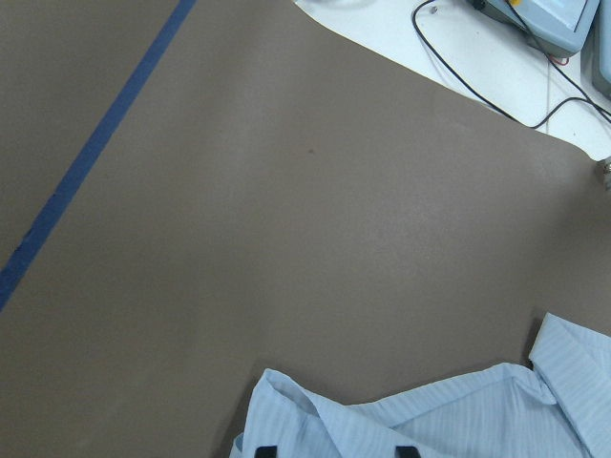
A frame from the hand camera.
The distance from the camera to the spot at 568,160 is 381 mm.
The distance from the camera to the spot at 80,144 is 255 mm.
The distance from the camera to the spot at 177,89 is 289 mm.
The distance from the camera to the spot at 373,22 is 532 mm.
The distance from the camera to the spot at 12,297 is 215 mm.
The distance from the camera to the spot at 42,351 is 210 mm.
